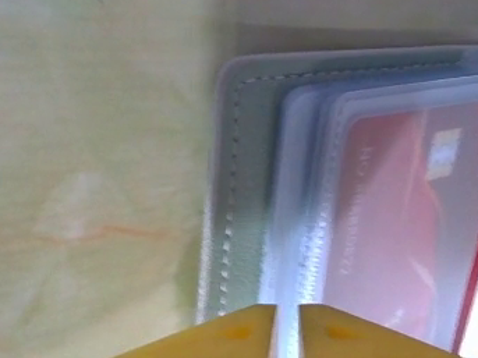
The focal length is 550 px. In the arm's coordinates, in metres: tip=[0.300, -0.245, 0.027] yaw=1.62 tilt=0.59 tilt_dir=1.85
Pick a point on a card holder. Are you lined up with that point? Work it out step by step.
Card holder: at (233, 195)
Going straight down, the gripper lands at: (269, 278)
Offset right in the image ~ -0.005 m
Offset up in the image ~ 0.016 m
Image right, in the arm's axes = (cos(yaw), sin(yaw)) = (cos(1.62), sin(1.62)) = (-0.049, 0.999)
Image up, in the arm's axes = (-sin(yaw), cos(yaw)) = (-0.999, -0.049)
Move = offset right * image right + offset up * image up = -0.005 * (-0.049, 0.999) + 0.016 * (-0.999, -0.049) = (-0.016, -0.006) m
Goal = tip + move = (0.300, -0.245) + (-0.016, -0.006) = (0.284, -0.251) m
Distance to move = sqrt((-0.016)**2 + (-0.006)**2) = 0.017 m
Lined up (within 0.02 m)? 0.017 < 0.02, so yes
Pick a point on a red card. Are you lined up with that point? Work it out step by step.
Red card: at (407, 209)
Going straight down, the gripper lands at: (269, 278)
Offset right in the image ~ 0.030 m
Offset up in the image ~ 0.006 m
Image right, in the arm's axes = (cos(yaw), sin(yaw)) = (cos(1.62), sin(1.62)) = (-0.049, 0.999)
Image up, in the arm's axes = (-sin(yaw), cos(yaw)) = (-0.999, -0.049)
Move = offset right * image right + offset up * image up = 0.030 * (-0.049, 0.999) + 0.006 * (-0.999, -0.049) = (-0.007, 0.030) m
Goal = tip + move = (0.300, -0.245) + (-0.007, 0.030) = (0.293, -0.215) m
Distance to move = sqrt((-0.007)**2 + 0.030**2) = 0.031 m
Lined up (within 0.02 m)? 0.031 >= 0.02, so no
